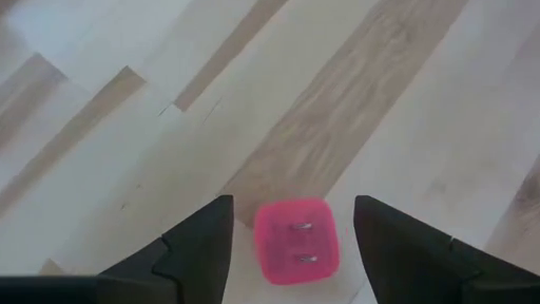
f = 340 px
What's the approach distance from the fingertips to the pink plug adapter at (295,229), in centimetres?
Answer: 2.6 centimetres forward.
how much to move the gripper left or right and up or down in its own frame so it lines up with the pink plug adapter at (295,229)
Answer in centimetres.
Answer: 0.4 centimetres right and 2.6 centimetres down.
